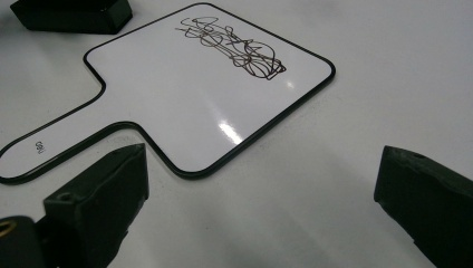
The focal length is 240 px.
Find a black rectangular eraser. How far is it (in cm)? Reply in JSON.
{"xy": [73, 16], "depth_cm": 27.1}
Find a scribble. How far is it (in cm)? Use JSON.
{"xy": [251, 55], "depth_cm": 22.8}
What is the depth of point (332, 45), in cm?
23.5
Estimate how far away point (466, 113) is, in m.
0.172
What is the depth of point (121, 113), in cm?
19.3
